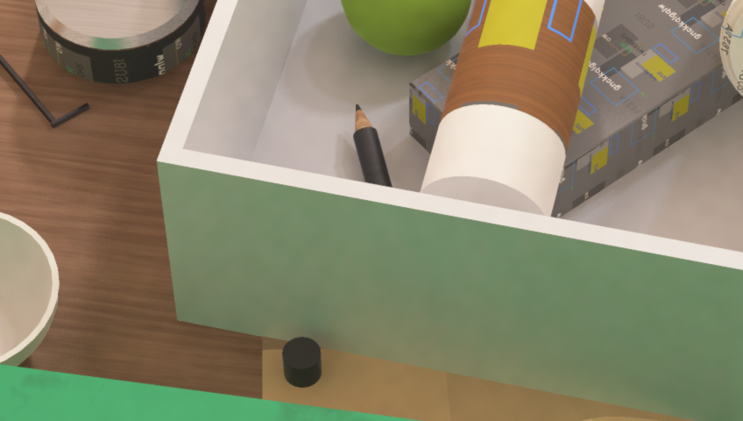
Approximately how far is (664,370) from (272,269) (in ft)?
0.597

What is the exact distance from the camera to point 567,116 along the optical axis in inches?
46.82

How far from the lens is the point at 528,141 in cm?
116.5

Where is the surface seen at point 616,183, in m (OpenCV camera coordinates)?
(0.119, -0.013, 1.268)

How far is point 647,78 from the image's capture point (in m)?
1.256

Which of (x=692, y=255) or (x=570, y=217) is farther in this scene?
(x=570, y=217)

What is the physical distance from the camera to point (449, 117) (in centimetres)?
118.3

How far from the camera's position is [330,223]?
3.727 feet

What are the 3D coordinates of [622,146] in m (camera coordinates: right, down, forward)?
(0.121, -0.031, 1.249)

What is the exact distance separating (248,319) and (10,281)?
11.7cm

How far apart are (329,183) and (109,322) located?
6.36 inches

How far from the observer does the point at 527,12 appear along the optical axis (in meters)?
1.200

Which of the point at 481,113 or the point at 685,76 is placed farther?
the point at 685,76

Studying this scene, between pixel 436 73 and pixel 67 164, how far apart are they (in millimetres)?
189

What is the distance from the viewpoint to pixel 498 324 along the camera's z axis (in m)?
1.165

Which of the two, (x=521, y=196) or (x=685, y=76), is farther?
(x=685, y=76)

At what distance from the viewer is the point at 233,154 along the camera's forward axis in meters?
1.239

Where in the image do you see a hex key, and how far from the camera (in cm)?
(37, 101), 130.6 cm
